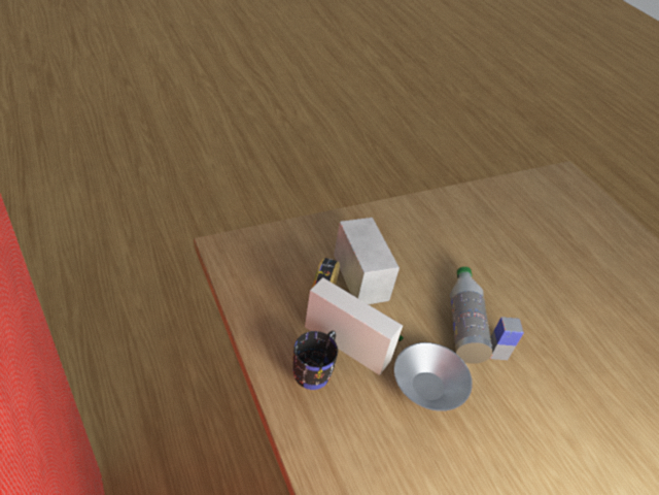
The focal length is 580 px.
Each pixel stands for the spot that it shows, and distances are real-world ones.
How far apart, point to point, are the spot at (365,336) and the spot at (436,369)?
155 millimeters
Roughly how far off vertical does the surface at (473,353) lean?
0 deg
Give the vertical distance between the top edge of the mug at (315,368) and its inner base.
71 millimeters
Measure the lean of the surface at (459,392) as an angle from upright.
48 deg
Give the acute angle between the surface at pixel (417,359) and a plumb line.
48 deg
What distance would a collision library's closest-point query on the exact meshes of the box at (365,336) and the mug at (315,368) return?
7 millimeters
